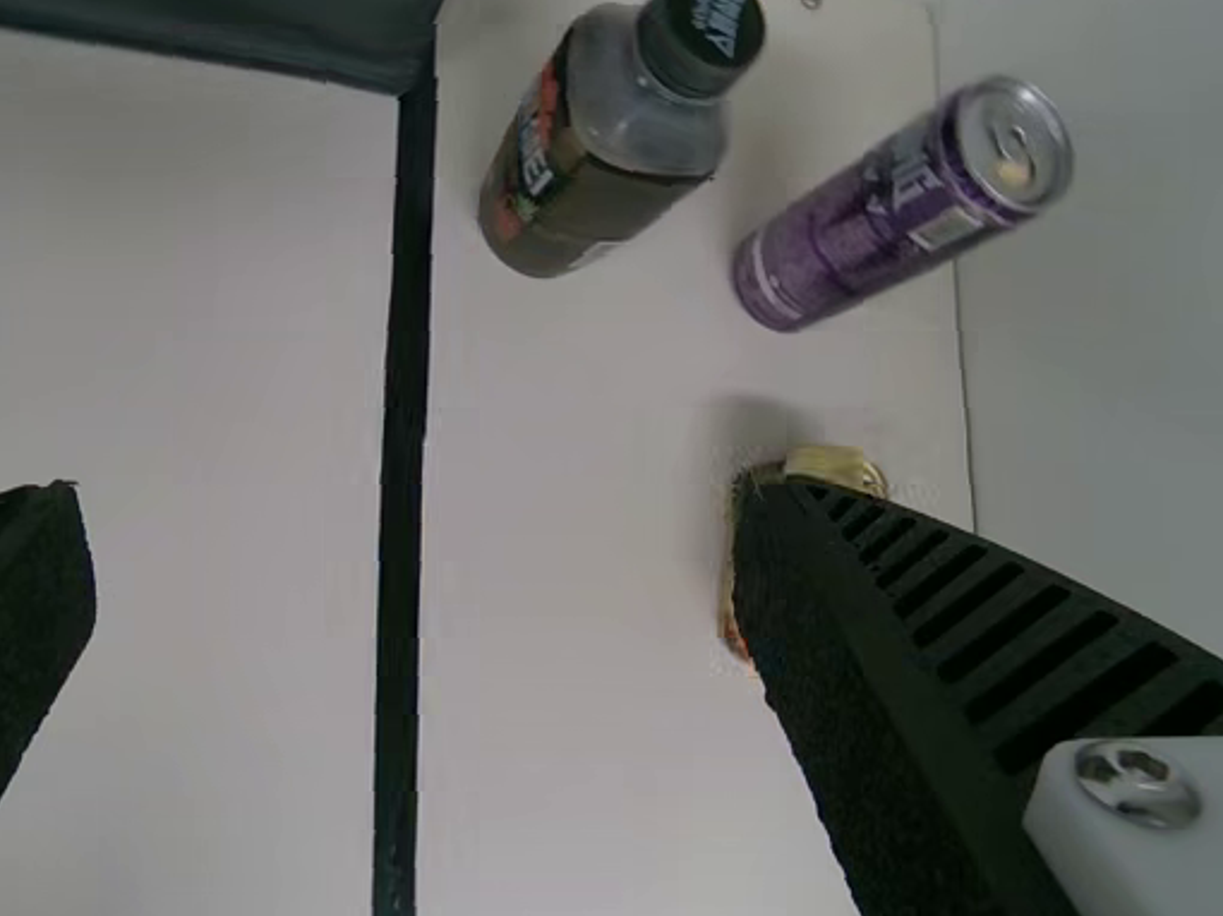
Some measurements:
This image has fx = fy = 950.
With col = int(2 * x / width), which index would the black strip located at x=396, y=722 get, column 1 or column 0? Column 0.
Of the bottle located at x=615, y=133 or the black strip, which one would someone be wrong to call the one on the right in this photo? The black strip.
